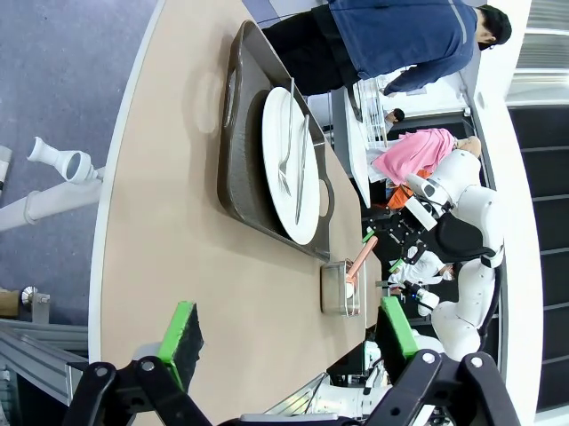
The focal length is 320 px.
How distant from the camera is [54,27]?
2.825 feet

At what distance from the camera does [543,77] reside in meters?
3.059

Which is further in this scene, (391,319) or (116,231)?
(116,231)

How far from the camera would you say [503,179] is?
352.9 cm

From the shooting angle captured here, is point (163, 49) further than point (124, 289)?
Yes

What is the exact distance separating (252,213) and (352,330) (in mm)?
704

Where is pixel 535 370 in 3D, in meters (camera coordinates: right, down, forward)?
(3.338, 2.029, 2.989)

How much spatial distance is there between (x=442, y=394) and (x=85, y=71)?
143.6 centimetres

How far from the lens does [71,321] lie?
91.5cm

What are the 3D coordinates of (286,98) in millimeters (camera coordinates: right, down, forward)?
(4, -189, 485)

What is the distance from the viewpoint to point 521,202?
341.4 centimetres

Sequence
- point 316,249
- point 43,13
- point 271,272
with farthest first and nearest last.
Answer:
1. point 43,13
2. point 316,249
3. point 271,272

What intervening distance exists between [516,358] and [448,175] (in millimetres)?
4116

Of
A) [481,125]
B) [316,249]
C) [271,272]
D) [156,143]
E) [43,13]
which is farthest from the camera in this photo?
[481,125]

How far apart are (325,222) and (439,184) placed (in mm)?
277

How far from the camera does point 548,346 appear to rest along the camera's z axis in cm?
299.0

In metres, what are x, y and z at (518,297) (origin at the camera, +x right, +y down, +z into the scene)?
(3.018, 1.029, 3.296)

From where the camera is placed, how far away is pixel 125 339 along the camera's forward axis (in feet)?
0.652

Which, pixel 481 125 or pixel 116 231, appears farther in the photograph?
pixel 481 125

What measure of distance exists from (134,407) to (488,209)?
2.487ft

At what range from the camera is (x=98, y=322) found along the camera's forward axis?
0.593 feet

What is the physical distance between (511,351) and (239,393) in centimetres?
445.1

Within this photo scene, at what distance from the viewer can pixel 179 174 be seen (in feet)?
0.912
